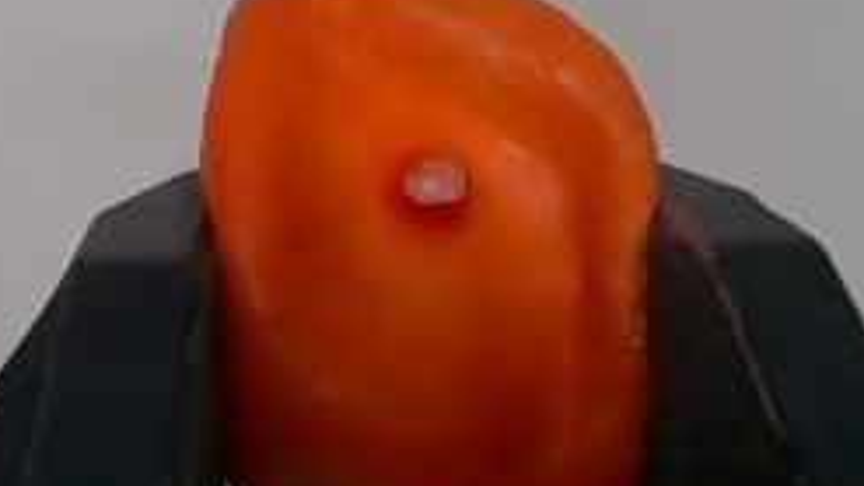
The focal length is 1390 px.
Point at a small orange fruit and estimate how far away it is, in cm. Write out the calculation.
Position in the image: (428, 85)
Edge pixels: (223, 270), (646, 291)
Span in pixels = √((646 - 223)² + (291 - 270)²) = 424 px
Actual span ≈ 2.4 cm
Distance from the camera = focal length × actual span / span in pixels = 1390 × 2.4 / 424 = 7.9 cm
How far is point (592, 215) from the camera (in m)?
0.078
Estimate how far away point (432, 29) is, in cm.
8.4
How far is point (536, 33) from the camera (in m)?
0.085
